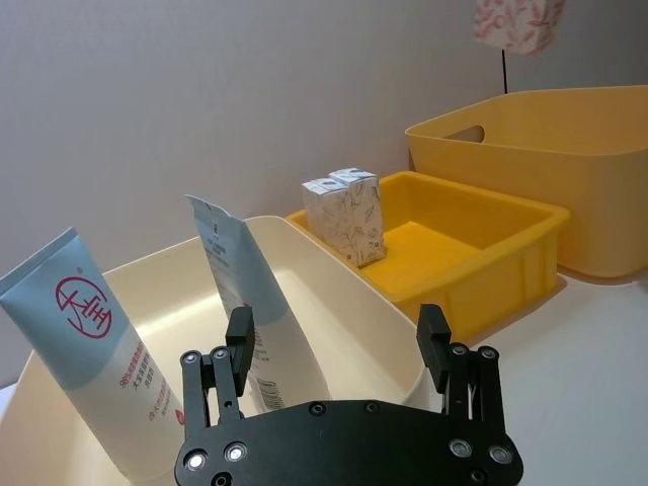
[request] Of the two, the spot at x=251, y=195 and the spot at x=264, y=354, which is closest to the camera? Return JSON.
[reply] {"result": "spot at x=264, y=354"}
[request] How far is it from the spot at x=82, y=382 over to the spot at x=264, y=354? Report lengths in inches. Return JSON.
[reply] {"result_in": 3.6}
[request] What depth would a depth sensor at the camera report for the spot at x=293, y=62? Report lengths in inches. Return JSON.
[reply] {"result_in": 17.6}
